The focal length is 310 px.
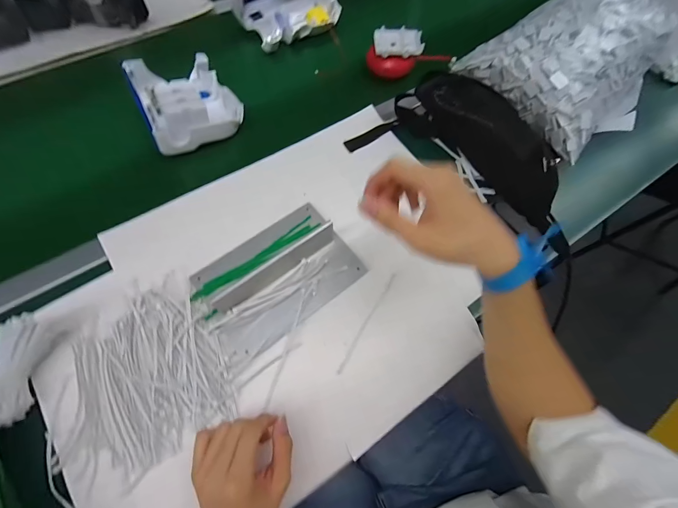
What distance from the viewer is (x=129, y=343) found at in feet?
1.253

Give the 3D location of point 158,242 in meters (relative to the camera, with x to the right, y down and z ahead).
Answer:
(-0.269, -0.017, 0.465)

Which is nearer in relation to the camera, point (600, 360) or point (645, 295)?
point (645, 295)

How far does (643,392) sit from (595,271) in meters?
0.528

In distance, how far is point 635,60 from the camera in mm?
491

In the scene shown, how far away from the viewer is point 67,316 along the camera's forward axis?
1.248 ft

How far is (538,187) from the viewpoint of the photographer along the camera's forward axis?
1.525 ft

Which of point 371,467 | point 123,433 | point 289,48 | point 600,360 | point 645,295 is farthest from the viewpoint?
point 600,360

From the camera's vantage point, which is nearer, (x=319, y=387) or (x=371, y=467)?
(x=319, y=387)

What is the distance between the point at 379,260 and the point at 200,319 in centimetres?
25.1

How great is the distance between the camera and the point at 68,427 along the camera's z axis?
35.0 cm

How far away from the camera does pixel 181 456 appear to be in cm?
34.7

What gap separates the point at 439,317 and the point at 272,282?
9.06 inches

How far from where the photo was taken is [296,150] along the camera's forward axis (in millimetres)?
546

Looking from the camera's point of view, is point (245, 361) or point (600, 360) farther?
point (600, 360)

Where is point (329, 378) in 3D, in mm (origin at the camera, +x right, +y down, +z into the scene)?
(-13, 169, 424)

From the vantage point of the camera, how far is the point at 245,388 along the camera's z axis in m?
0.374

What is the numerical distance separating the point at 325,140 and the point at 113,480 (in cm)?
52.8

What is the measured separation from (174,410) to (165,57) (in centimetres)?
63.5

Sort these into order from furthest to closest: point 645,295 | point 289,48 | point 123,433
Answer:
1. point 645,295
2. point 289,48
3. point 123,433

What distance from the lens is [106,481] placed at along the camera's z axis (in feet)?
1.080

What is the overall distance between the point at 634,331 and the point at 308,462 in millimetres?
1320

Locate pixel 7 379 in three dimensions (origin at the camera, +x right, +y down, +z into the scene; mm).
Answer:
(-355, 134, 333)
